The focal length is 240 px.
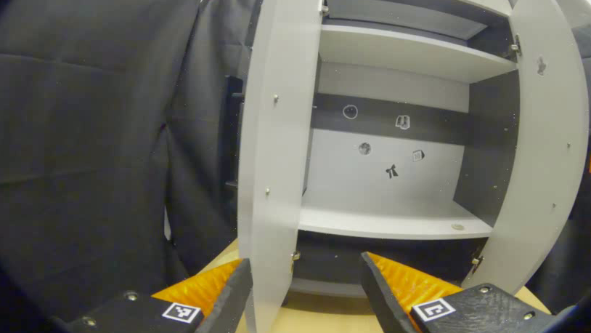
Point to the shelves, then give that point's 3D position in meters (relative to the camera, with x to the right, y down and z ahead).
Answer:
[398,219], at (0.265, 0.162, 0.551)

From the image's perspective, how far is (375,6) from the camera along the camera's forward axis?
1.686 ft

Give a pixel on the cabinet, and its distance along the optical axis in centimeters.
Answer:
[409,95], 65.5 centimeters

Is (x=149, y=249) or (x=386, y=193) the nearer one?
(x=386, y=193)

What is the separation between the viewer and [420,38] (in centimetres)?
40.4

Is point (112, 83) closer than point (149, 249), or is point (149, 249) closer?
point (112, 83)

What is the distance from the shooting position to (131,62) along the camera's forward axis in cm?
71.5

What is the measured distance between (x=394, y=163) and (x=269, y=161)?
0.599 meters

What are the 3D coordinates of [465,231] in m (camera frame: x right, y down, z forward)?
(0.419, 0.199, 0.447)

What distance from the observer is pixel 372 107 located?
69.3 cm

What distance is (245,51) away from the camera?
39.54 inches

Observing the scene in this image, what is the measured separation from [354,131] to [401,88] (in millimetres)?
228

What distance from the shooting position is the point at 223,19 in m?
0.985

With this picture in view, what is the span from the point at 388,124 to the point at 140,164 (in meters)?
1.014

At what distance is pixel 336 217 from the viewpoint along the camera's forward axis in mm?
546

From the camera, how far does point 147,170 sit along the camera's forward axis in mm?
901

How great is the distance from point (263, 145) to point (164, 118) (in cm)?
98.2

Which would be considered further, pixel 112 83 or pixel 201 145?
pixel 201 145

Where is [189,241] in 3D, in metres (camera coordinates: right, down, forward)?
(-0.569, 0.472, 1.115)
